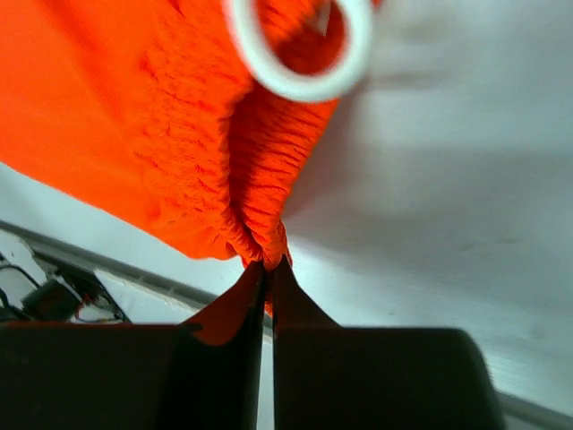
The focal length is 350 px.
1. Report the depth value at point (363, 258). I need it in cm.
17.8
2. Tell me the distance from the camera to point (448, 203). I need it in cm.
13.5
3. Quick one: point (537, 408) nearer the lens than point (194, 55)?
no
4. Tell me the distance from the viewpoint to point (538, 307). I need it in cm.
14.3
5. What's the depth of point (321, 37) in this frame in cm?
10.7
